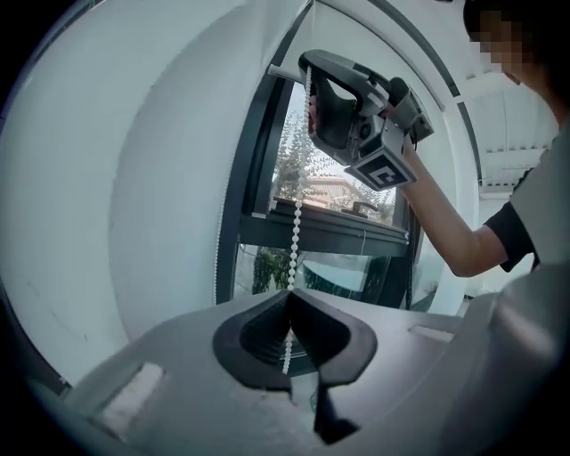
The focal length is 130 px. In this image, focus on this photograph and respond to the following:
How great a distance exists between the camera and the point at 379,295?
0.572m

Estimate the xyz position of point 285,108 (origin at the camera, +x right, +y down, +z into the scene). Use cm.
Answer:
(-0.2, -30.8, 28.4)

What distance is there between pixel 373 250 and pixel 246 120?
0.517 m

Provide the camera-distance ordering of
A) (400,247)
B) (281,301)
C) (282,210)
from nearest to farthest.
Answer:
(281,301) < (282,210) < (400,247)

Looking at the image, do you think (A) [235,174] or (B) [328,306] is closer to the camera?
(B) [328,306]

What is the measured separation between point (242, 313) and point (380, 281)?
75.7 cm

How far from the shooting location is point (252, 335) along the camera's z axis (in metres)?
0.060

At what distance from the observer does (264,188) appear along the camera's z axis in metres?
0.289

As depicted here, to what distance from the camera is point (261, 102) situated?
22.9 centimetres

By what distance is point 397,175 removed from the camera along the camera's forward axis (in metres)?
0.121

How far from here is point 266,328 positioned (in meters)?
0.071

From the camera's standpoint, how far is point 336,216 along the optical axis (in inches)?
13.96

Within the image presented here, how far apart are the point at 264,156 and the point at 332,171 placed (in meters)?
0.221

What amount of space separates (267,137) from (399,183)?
28.2 cm

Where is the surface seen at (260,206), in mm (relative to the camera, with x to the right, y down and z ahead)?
(-56, -44, 290)

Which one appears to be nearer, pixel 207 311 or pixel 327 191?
pixel 207 311

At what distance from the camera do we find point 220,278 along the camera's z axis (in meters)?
0.244
